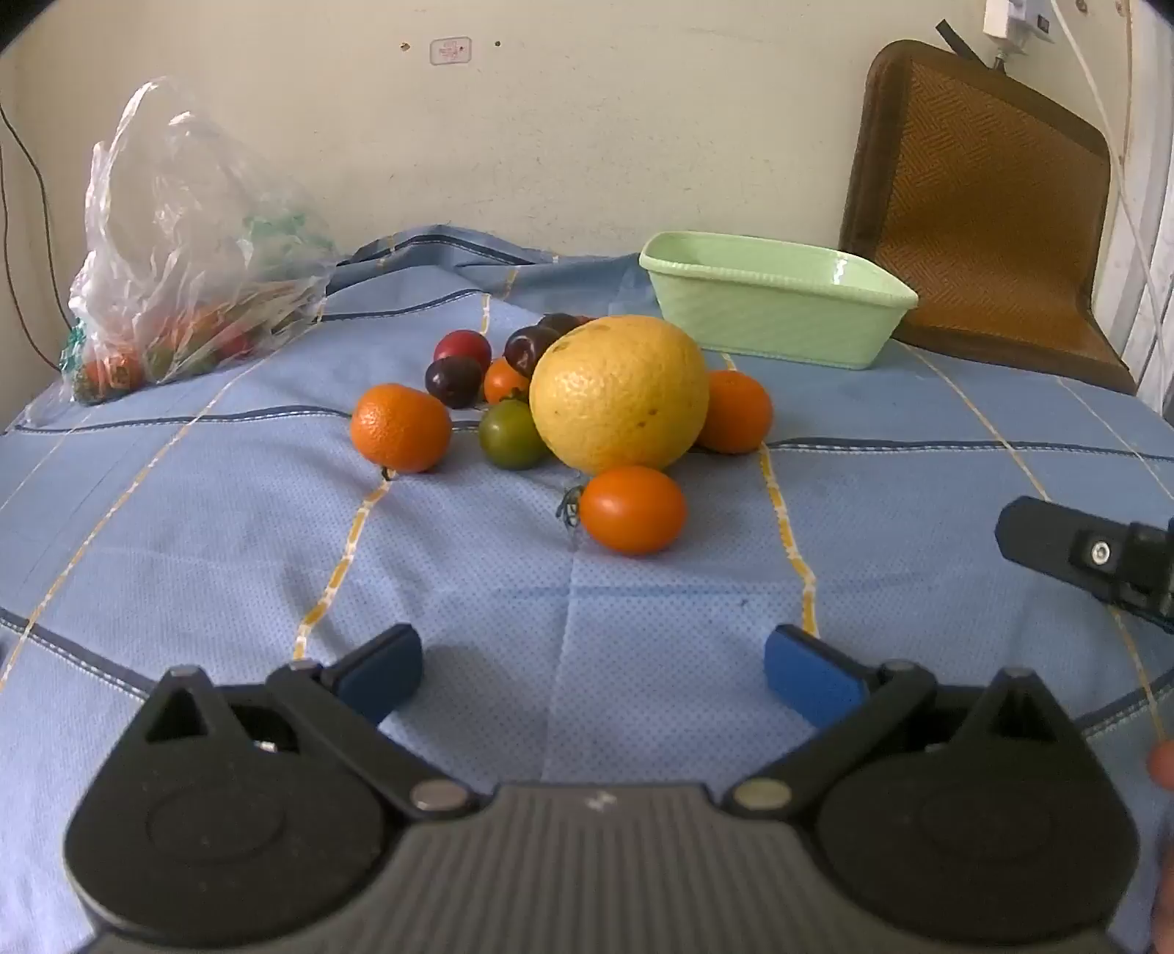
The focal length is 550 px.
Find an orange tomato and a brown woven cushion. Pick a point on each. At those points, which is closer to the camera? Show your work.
Orange tomato: at (633, 508), depth ≈ 16.9 cm
Brown woven cushion: at (984, 199), depth ≈ 36.8 cm
Compare the depths: 16.9 < 36.8
Closer: orange tomato
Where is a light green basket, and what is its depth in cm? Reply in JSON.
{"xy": [778, 307], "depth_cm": 28.1}
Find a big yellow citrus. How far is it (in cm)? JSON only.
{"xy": [618, 395], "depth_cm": 17.3}
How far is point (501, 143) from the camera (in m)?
0.378
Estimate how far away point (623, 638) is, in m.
0.154
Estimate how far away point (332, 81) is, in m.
0.319
